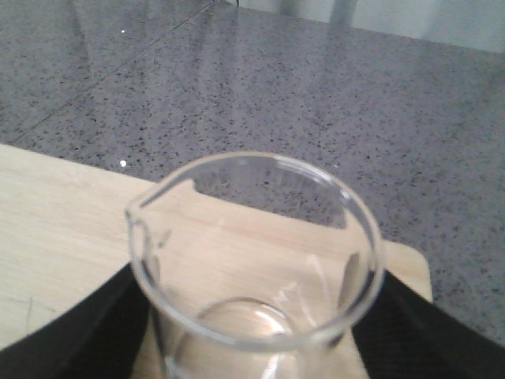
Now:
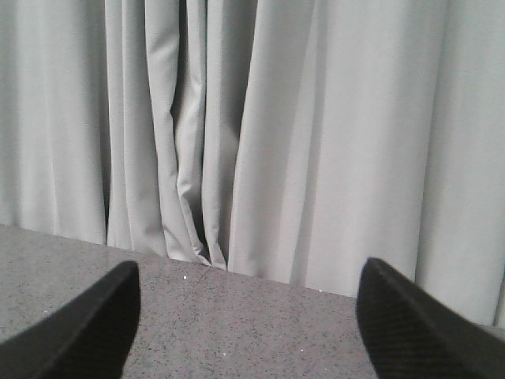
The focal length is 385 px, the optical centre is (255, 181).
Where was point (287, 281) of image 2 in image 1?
[326, 20]
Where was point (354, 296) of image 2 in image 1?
[425, 39]
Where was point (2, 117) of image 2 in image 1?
out of view
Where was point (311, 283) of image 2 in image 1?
[360, 23]
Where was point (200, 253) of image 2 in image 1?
out of view
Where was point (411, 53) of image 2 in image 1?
out of view
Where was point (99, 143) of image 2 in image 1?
out of view
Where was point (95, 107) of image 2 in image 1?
out of view
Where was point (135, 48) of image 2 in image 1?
out of view
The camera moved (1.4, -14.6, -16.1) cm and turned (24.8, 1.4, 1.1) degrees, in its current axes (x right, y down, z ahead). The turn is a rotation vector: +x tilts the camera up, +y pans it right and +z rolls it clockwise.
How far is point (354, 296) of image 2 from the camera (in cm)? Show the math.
Same point in image 1: (425, 39)
Lens distortion: small
Corrected for the turn = (425, 39) rotated by (-24.8, -1.4, -1.1) degrees = (403, 209)
Shift in y = 209 − 296 = -87 px
Pixels from centre = 209 − 181 = 28 px
Depth = (focal length × move down − pixels from centre × move ahead) ÷ shift = (385 × (-14.6) − 28 × (-16.1)) ÷ (-87) = (-5621 − (-450.8)) ÷ (-87) = -5170.2 ÷ (-87) = 59.4 cm
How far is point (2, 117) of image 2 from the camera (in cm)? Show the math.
Same point in image 1: out of view, so can't triangulate
Depth ≈ 72.7 cm
